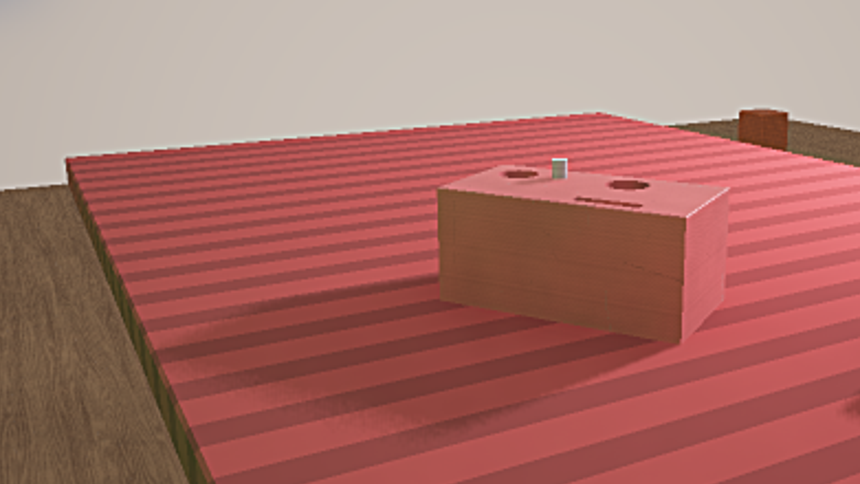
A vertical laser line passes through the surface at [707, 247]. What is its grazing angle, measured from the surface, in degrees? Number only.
0
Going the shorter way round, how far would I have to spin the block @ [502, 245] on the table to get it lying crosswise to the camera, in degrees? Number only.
34
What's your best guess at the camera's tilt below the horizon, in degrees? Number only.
16
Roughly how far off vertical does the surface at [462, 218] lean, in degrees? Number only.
0
